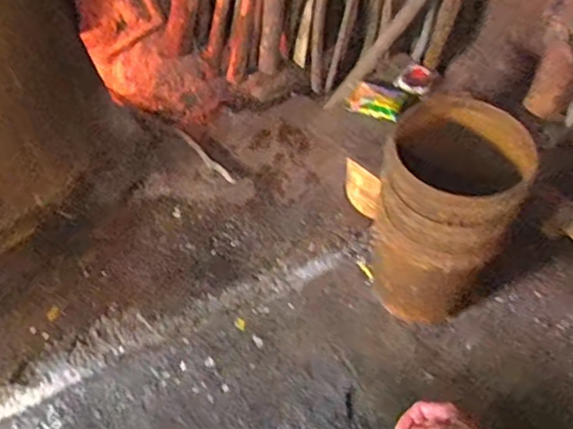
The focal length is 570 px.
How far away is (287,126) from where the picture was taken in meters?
2.162

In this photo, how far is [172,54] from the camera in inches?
93.73

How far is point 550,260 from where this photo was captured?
1.659 m

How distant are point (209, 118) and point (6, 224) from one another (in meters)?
0.790

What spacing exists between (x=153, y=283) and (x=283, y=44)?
1.003 m

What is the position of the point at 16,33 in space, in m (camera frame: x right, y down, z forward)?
(-0.769, -0.518, 1.640)

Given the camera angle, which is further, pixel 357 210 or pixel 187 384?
pixel 357 210

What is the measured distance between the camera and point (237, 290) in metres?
1.703

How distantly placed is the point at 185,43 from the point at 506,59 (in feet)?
4.220

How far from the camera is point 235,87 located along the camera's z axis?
2.234 m

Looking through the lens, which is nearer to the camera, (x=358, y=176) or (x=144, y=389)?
(x=144, y=389)

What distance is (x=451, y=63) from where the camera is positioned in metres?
2.267

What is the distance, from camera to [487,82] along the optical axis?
92.71 inches

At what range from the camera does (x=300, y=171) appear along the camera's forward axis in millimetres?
2020

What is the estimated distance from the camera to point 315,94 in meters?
2.263

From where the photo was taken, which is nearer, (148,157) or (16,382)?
(16,382)

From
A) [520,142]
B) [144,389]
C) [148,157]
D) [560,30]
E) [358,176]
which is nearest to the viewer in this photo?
[560,30]

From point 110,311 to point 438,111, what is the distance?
1.074 meters

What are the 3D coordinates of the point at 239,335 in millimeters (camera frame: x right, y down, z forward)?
(-130, 333, 1585)

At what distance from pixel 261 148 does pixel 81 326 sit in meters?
0.865

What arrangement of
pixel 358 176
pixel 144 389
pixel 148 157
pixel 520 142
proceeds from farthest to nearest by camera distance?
pixel 148 157, pixel 358 176, pixel 144 389, pixel 520 142

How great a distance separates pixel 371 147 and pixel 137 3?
140.7cm

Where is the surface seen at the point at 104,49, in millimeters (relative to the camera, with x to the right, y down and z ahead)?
(-729, -662, 2302)
